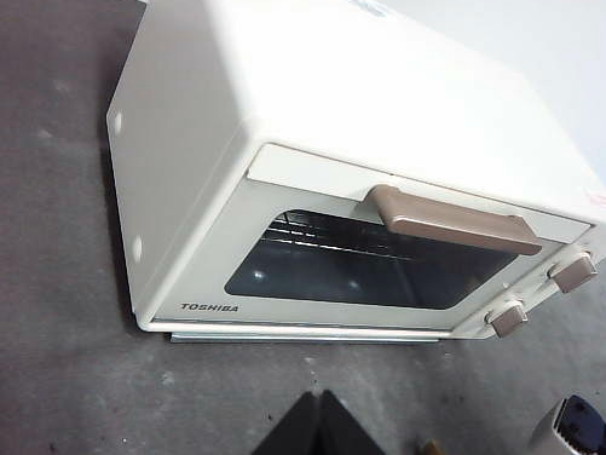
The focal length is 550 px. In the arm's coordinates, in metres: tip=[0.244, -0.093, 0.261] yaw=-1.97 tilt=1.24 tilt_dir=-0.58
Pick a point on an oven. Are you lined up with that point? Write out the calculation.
Oven: at (322, 128)
Going straight down, the gripper lands: below the image
Gap right in the image ~ 0.011 m
Gap up in the image ~ 0.177 m
Image right, in the arm's axes = (cos(yaw), sin(yaw)) = (cos(-1.97), sin(-1.97)) = (-0.389, -0.921)
Image up, in the arm's axes = (-sin(yaw), cos(yaw)) = (0.921, -0.389)
Move = gap right * image right + gap up * image up = 0.011 * (-0.389, -0.921) + 0.177 * (0.921, -0.389) = (0.159, -0.079) m
Target = tip + move = (0.244, -0.093) + (0.159, -0.079) = (0.403, -0.172) m
Distance to move = sqrt(0.159**2 + (-0.079)**2) = 0.178 m
Lined up (within 0.02 m)? 0.178 >= 0.02, so no
